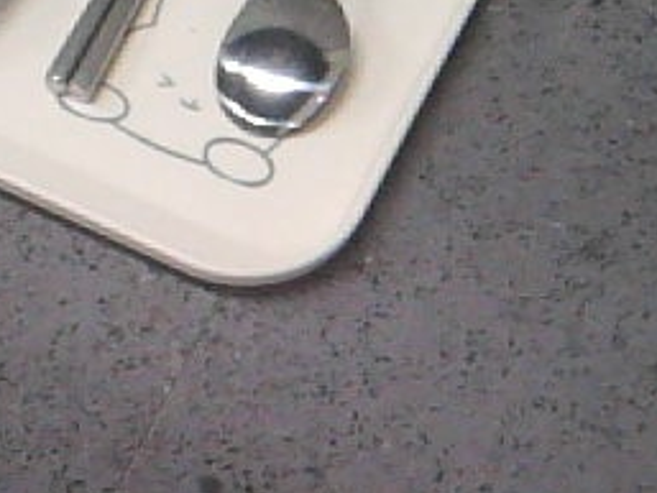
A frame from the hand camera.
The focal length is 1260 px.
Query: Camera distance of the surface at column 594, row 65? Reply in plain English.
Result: 0.382 meters or so.
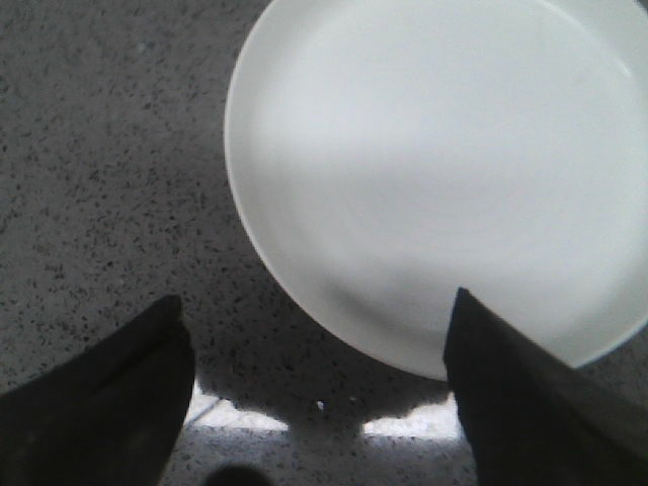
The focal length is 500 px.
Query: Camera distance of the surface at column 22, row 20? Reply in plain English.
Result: 0.229 meters or so.
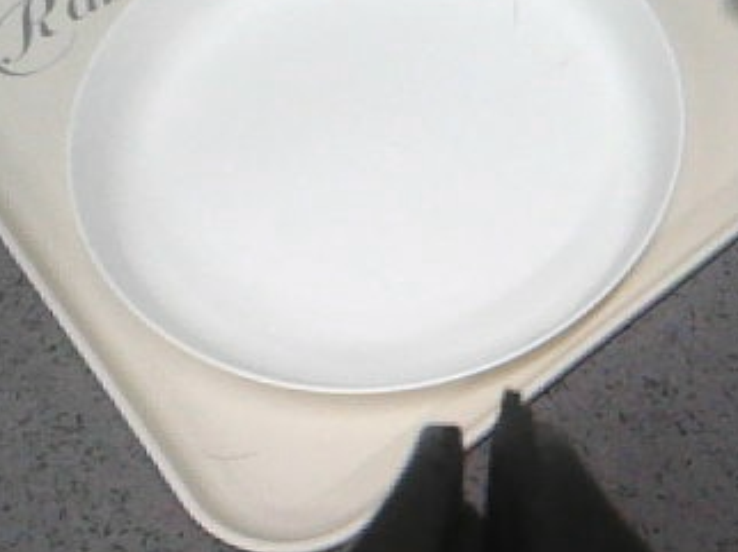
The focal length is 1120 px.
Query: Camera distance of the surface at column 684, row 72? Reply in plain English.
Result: 0.356 meters or so.
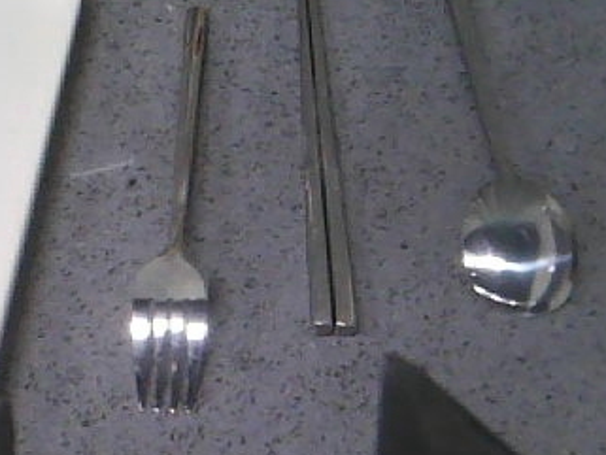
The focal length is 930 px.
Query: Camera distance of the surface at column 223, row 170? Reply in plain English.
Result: 0.339 meters or so.
